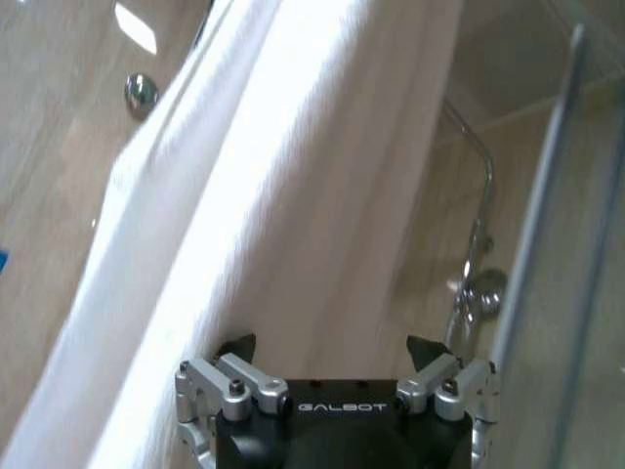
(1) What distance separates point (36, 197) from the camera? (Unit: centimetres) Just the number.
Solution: 77.0
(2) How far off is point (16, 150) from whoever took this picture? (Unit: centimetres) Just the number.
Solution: 76.1
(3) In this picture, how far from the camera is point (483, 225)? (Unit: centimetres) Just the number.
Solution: 87.2
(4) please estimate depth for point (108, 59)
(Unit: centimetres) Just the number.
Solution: 84.6
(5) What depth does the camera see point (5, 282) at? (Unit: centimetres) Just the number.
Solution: 74.1
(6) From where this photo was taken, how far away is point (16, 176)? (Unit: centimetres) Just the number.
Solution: 75.9
